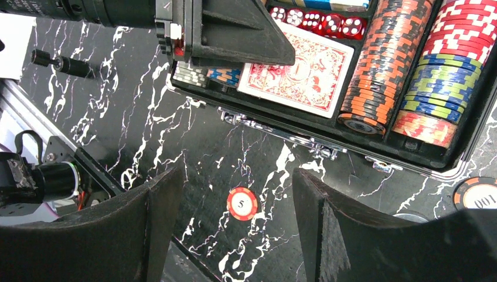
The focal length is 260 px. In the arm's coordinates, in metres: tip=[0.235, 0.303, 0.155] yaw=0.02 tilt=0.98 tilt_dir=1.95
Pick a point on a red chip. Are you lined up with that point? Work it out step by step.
Red chip: pixel (242, 200)
Spot straight below the gripper: (300, 161)
Error right in the image ≈ -0.070 m
Error up in the image ≈ -0.047 m
Image right, in the arm's axes = (cos(yaw), sin(yaw)) = (cos(0.02), sin(0.02)) = (1.000, 0.020)
Image up, in the arm's axes = (-sin(yaw), cos(yaw)) = (-0.020, 1.000)
Move = error right * image right + error up * image up = -0.070 * (1.000, 0.020) + (-0.047) * (-0.020, 1.000) = (-0.069, -0.048) m
Target = tip + move = (0.235, 0.303) + (-0.069, -0.048) = (0.166, 0.255) m
Length of the move = sqrt((-0.069)^2 + (-0.048)^2) = 0.084 m
Lined up (within 0.02 m)? 0.084 >= 0.02, so no
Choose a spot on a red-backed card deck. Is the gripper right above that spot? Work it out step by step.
Red-backed card deck: pixel (302, 85)
Spot straight below the gripper: (300, 161)
Error right in the image ≈ 0.012 m
Error up in the image ≈ 0.074 m
Image right, in the arm's axes = (cos(yaw), sin(yaw)) = (cos(0.02), sin(0.02)) = (1.000, 0.020)
Image up, in the arm's axes = (-sin(yaw), cos(yaw)) = (-0.020, 1.000)
Move = error right * image right + error up * image up = 0.012 * (1.000, 0.020) + 0.074 * (-0.020, 1.000) = (0.011, 0.074) m
Target = tip + move = (0.235, 0.303) + (0.011, 0.074) = (0.246, 0.377) m
Length of the move = sqrt(0.011^2 + 0.074^2) = 0.075 m
Lined up (within 0.02 m)? 0.075 >= 0.02, so no
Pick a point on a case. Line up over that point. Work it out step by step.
Case: pixel (395, 152)
Spot straight below the gripper: (300, 161)
Error right in the image ≈ 0.087 m
Error up in the image ≈ 0.010 m
Image right, in the arm's axes = (cos(yaw), sin(yaw)) = (cos(0.02), sin(0.02)) = (1.000, 0.020)
Image up, in the arm's axes = (-sin(yaw), cos(yaw)) = (-0.020, 1.000)
Move = error right * image right + error up * image up = 0.087 * (1.000, 0.020) + 0.010 * (-0.020, 1.000) = (0.087, 0.012) m
Target = tip + move = (0.235, 0.303) + (0.087, 0.012) = (0.322, 0.315) m
Length of the move = sqrt(0.087^2 + 0.012^2) = 0.088 m
Already lined up (within 0.02 m)? 0.088 >= 0.02, so no
